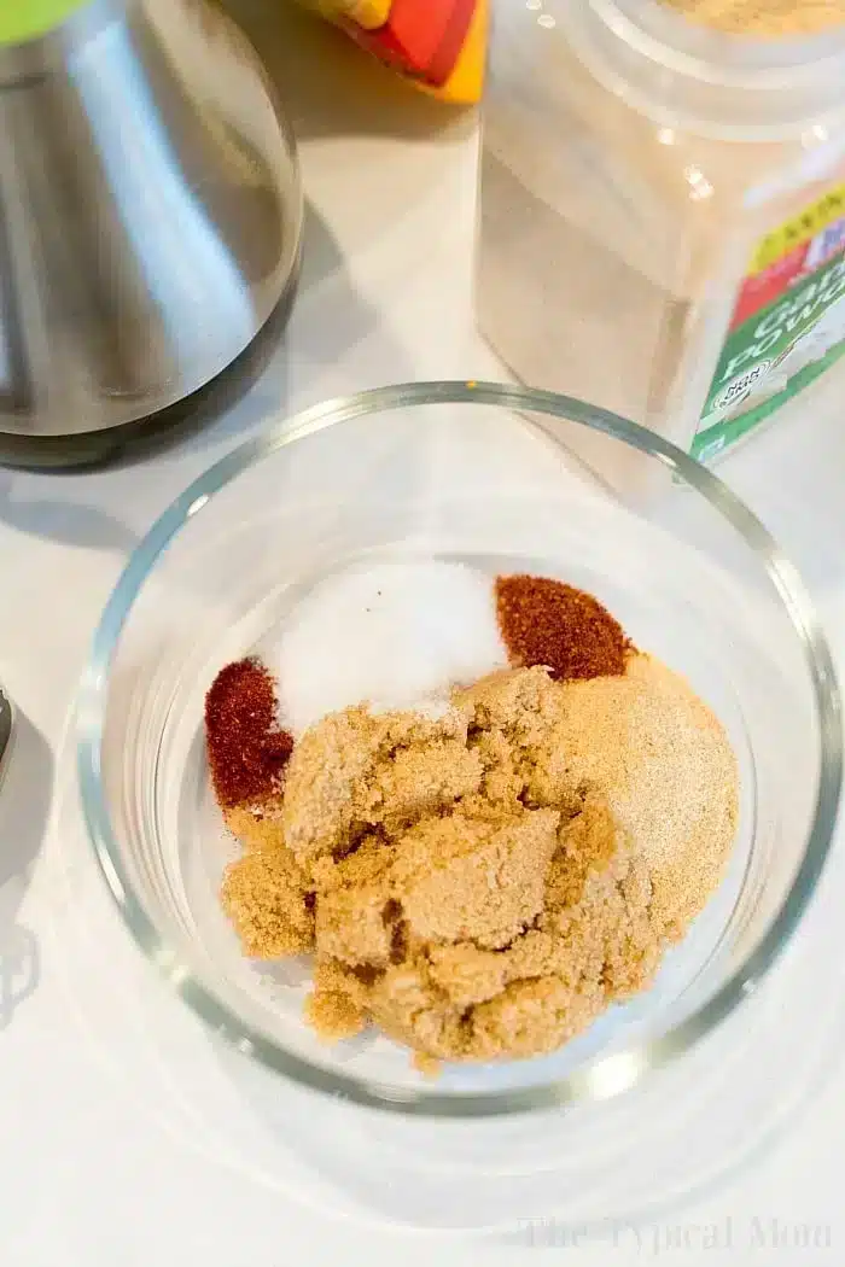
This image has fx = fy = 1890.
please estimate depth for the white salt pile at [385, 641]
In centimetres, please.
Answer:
Depth: 38.8 centimetres.
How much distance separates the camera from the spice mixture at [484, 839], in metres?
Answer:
I'd estimate 0.350 metres.
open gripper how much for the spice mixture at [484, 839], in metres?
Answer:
Somewhere near 0.099 metres.
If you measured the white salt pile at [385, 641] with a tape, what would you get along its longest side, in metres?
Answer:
around 0.047 metres
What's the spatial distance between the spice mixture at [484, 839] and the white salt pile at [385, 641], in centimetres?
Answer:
Looks like 5.6 centimetres.
